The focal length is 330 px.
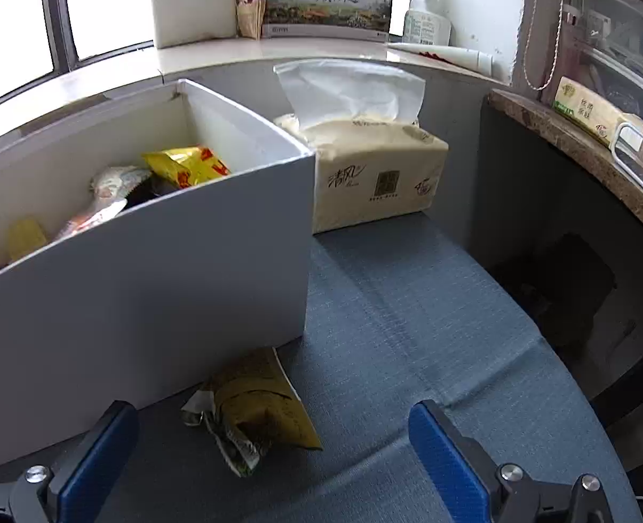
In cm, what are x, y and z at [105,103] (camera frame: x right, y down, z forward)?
(-17.2, -14.2, 20.9)

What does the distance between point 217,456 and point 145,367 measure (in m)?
0.060

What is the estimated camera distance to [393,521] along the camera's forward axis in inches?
4.91

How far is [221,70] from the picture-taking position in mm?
264

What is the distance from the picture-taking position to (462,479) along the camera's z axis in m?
0.068

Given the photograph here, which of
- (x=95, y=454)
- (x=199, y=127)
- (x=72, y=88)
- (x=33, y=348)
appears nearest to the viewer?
(x=95, y=454)

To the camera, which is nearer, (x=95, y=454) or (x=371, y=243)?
(x=95, y=454)

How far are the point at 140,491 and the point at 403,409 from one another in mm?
154

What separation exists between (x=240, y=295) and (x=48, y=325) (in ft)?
0.277

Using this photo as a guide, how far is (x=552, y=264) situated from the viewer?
969 millimetres

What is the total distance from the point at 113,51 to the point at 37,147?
2.005 feet

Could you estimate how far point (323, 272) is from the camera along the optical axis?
24.6 cm

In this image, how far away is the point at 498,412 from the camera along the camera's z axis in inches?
6.83

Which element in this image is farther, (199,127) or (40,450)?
(199,127)

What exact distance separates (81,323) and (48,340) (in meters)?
0.017

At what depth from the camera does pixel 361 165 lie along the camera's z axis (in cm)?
24.5

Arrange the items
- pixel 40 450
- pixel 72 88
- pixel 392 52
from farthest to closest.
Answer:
pixel 392 52 → pixel 72 88 → pixel 40 450

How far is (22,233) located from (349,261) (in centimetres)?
29.3

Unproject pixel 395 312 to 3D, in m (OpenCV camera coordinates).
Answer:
(0.052, 0.035, 0.224)

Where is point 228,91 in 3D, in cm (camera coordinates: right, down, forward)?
(-8.3, -16.9, 28.0)

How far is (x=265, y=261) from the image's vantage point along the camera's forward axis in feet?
0.462

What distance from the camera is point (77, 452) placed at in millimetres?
59

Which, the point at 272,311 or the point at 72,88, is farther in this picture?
the point at 72,88
